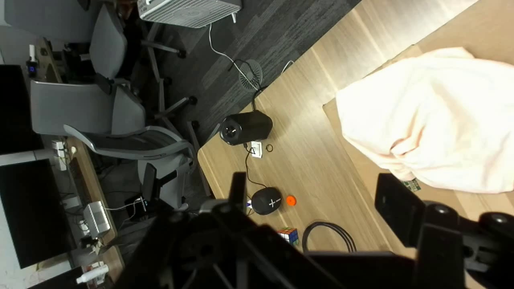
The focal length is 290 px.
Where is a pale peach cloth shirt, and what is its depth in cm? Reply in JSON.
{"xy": [461, 121], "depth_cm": 45.3}
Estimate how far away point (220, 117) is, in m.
2.378
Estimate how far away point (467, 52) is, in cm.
47.4
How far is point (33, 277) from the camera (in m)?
2.402
